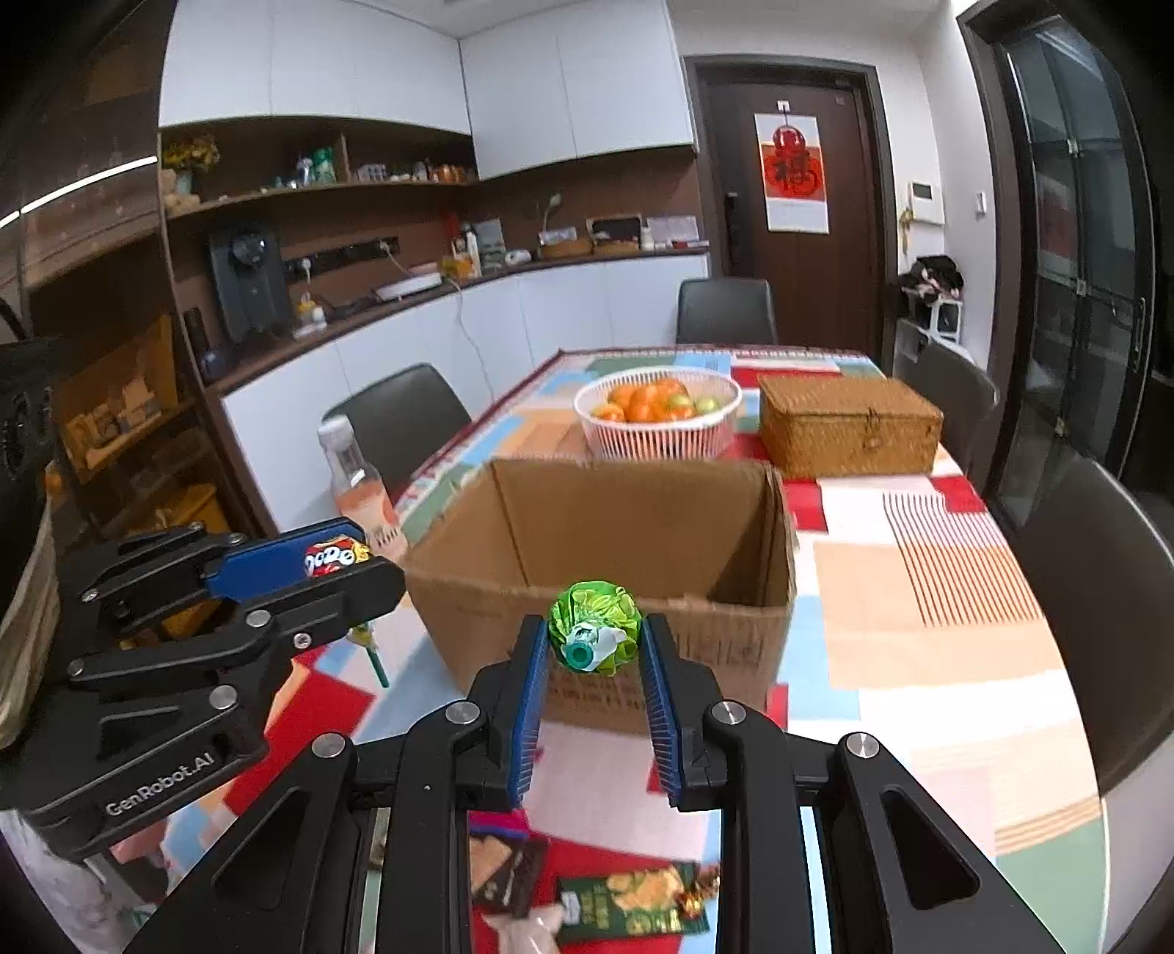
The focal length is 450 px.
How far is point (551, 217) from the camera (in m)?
1.983
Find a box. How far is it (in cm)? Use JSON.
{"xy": [821, 425], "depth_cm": 51.2}
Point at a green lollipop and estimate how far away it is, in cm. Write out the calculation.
Position in the image: (593, 621)
Edges: (547, 622), (638, 631)
Size in the image = sqrt((638 - 547)**2 + (631 - 622)**2) = 91 px
Physical size ~ 2.3 cm
Depth = focal length * physical size / size in the image = 450 * 2.3 / 91 = 11.4 cm
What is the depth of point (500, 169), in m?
1.639
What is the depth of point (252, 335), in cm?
105.0
